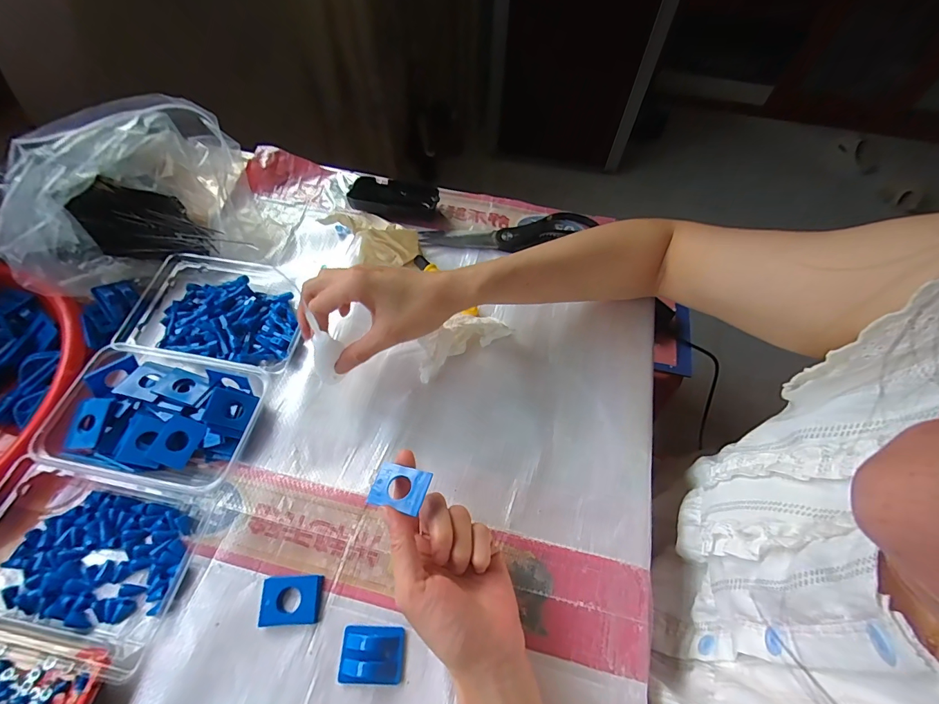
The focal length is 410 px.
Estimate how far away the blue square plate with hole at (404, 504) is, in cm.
29.6
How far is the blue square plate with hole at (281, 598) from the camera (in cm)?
31.4
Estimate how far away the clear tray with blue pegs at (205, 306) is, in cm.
42.7
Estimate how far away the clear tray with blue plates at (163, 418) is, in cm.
36.4
